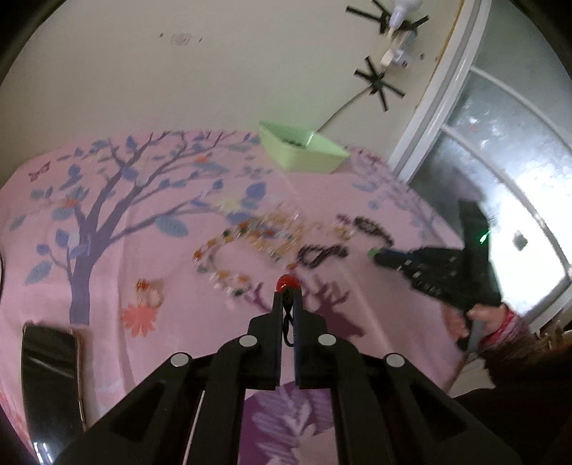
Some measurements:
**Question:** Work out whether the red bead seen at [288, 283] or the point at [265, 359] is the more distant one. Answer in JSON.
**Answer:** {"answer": "red bead seen at [288, 283]"}

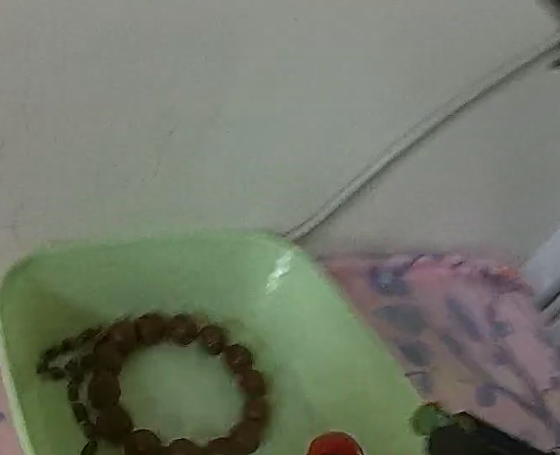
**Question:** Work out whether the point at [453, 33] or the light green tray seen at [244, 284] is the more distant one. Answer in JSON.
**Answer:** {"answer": "light green tray seen at [244, 284]"}

